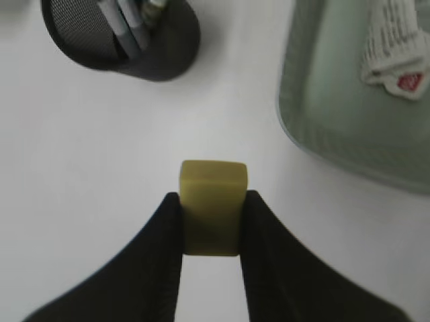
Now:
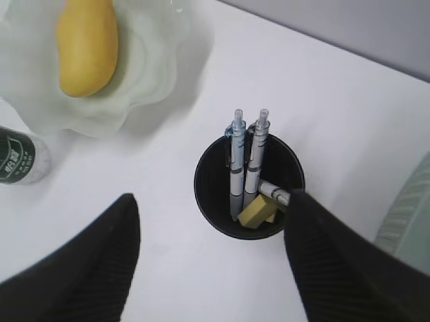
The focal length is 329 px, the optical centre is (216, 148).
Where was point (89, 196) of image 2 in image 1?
[2, 103]
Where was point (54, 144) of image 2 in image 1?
out of view
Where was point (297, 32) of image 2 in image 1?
out of view
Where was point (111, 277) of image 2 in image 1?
on the gripper
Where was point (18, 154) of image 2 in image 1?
out of view
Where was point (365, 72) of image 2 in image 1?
out of view
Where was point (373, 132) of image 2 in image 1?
out of view
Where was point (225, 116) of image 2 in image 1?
out of view
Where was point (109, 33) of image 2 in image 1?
out of view
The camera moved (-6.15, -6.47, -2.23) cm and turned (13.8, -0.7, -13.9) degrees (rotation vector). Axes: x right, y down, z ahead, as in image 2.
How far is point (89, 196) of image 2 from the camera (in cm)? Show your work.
Match in image 1: (2, 103)
Lens distortion: small
Without the rotation = (2, 103) rotated by (-13.8, 0.7, 13.9) degrees = (19, 134)
Shift in x = 19 - 89 = -70 px
Pixels from centre = 19 - 216 = -197 px
Depth = (focal length * move right - pixels from centre * move ahead) / shift = (329 * (-6.15) - (-197) * (-2.23)) / (-70) = (-2023.35 - 439.31) / (-70) = -2462.66 / (-70) = 35.2 cm
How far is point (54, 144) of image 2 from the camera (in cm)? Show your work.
Match in image 1: out of view, so can't triangulate
Depth by eye: about 37.2 cm
